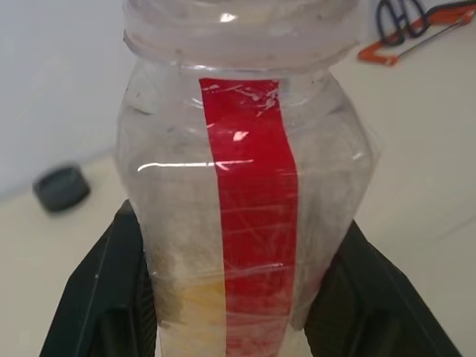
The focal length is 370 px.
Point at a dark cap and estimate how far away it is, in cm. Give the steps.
Pixel: (63, 189)
Edge pixels: (38, 200), (84, 176)
Size in pixels = √((84 − 38)² + (200 − 176)²) = 52 px
Actual size ≈ 5.8 cm
Depth = focal length × actual size / size in pixels = 370 × 5.8 / 52 = 41.3 cm
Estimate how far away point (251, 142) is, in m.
0.06
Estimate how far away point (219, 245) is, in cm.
6.1
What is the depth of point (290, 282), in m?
0.06
